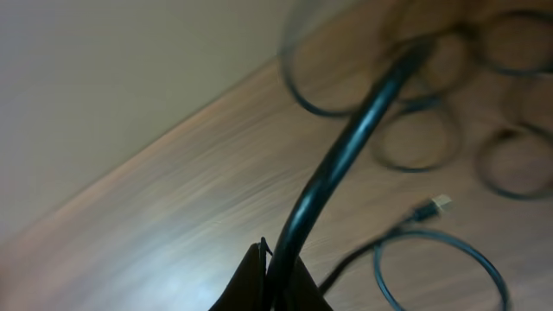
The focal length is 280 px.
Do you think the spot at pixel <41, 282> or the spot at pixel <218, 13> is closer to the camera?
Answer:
the spot at pixel <218, 13>
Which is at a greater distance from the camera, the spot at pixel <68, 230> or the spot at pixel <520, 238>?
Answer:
the spot at pixel <68, 230>
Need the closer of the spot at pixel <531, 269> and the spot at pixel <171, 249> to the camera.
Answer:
the spot at pixel <531, 269>
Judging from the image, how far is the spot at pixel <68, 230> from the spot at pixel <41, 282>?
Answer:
~4.9 in
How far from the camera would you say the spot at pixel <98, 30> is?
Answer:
~15.7 in
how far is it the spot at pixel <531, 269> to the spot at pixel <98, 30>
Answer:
~25.3 in
